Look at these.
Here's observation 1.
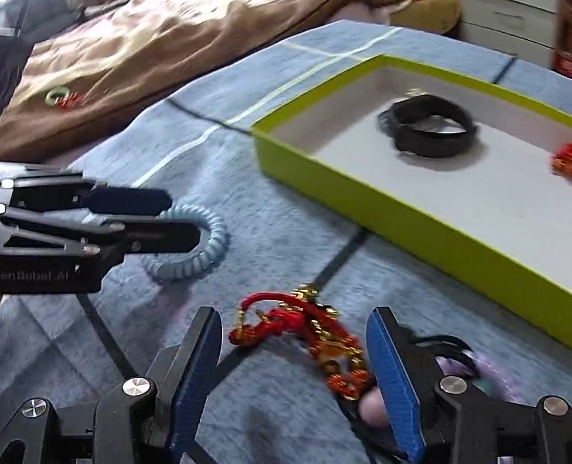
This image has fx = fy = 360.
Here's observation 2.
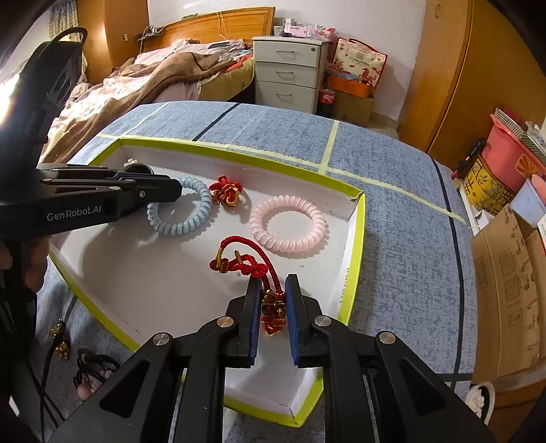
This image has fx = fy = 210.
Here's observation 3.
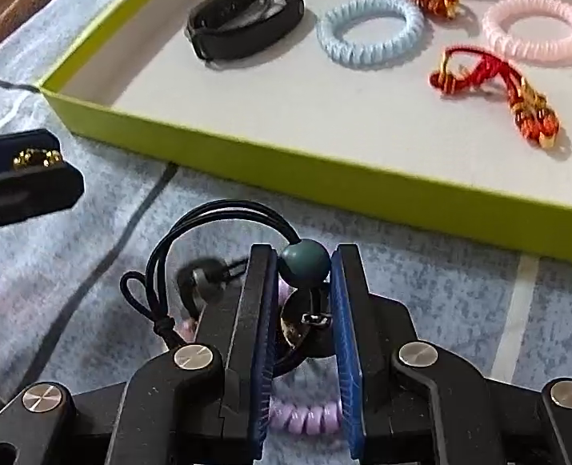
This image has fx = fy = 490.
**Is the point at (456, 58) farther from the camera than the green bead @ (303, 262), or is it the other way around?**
The point at (456, 58)

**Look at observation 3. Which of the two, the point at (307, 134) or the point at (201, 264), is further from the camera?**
The point at (307, 134)

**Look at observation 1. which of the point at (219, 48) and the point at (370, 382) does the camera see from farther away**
The point at (219, 48)

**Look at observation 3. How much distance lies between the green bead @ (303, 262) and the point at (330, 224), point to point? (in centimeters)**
~6.5 centimeters

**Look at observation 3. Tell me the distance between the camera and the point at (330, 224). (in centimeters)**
~17.9 centimeters

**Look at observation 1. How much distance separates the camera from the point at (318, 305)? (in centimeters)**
~15.9 centimeters

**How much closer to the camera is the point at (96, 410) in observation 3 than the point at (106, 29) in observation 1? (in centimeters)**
90.9 centimeters

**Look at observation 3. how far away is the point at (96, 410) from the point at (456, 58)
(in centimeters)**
~20.1 centimeters

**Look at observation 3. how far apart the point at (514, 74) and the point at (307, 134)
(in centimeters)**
~9.1 centimeters

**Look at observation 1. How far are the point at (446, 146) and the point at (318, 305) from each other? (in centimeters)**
~12.9 centimeters

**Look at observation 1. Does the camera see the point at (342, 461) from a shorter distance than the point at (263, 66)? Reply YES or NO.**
YES

